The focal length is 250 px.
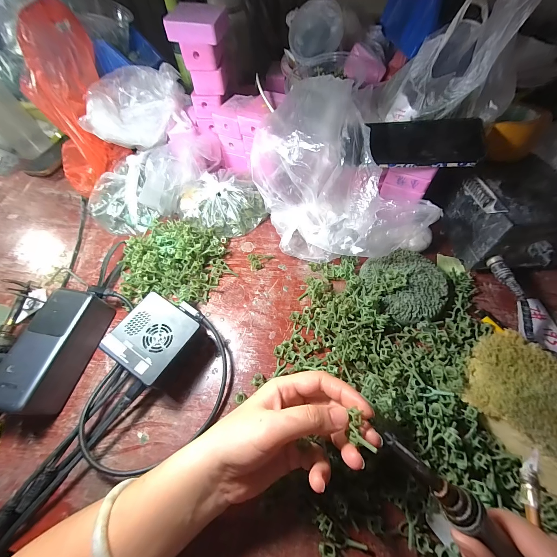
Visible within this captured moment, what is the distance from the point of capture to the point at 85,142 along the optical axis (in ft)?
1.294

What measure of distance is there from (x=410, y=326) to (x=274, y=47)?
625 millimetres

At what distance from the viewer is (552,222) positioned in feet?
0.865

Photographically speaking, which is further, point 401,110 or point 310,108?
point 401,110

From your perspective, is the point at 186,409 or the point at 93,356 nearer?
the point at 186,409

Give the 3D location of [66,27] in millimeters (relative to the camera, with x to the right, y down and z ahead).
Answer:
(-293, -347, 342)

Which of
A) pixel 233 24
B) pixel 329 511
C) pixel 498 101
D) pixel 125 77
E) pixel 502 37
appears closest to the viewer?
pixel 329 511

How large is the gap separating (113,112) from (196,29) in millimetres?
168

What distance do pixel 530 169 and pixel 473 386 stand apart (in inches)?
11.39

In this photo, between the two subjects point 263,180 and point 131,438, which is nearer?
point 131,438

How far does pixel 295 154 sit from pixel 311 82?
0.083 meters

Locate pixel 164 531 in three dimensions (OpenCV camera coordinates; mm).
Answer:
(-82, 181, 177)

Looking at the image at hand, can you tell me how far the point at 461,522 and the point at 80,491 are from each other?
0.317 metres

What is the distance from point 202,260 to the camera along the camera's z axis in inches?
13.84

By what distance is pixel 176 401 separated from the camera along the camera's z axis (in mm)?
273

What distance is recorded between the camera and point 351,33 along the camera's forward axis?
1.397ft

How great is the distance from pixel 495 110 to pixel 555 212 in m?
0.135

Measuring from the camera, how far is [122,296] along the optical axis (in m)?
0.315

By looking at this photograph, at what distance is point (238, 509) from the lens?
22.2cm

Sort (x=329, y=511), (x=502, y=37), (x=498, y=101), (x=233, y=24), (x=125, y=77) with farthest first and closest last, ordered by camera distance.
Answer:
(x=233, y=24)
(x=125, y=77)
(x=498, y=101)
(x=502, y=37)
(x=329, y=511)

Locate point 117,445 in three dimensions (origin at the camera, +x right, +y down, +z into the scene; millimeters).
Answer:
(-165, 171, 254)

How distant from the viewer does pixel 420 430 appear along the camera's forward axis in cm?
23.3

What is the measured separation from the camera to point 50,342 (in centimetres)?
26.2
